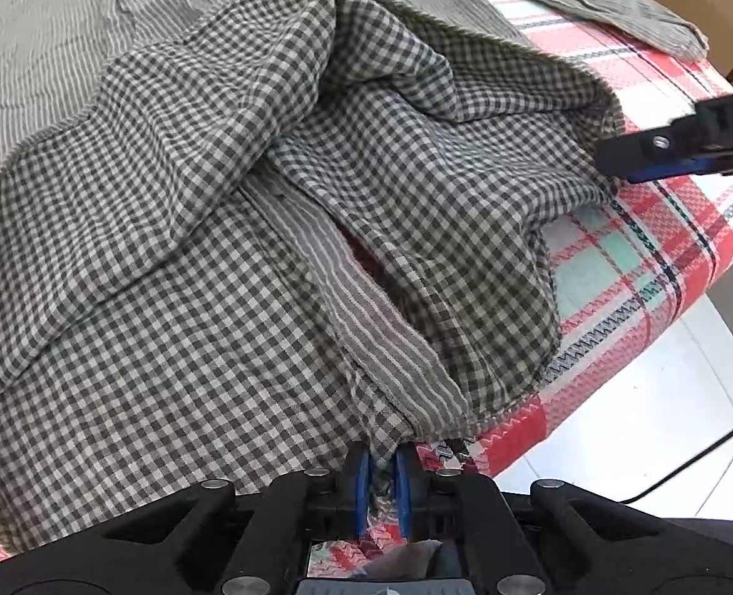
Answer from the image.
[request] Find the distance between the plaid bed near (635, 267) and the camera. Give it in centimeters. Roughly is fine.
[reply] Maybe 22 cm.
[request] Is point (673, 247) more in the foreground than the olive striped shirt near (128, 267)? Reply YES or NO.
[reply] NO.
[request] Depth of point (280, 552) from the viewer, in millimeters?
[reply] Around 67 mm.
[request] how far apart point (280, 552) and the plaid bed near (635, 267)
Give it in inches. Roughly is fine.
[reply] It comes to 9 in.
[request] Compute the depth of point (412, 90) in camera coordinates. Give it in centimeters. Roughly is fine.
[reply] I'd estimate 20 cm.
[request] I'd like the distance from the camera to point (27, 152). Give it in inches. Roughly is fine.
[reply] Roughly 7 in.
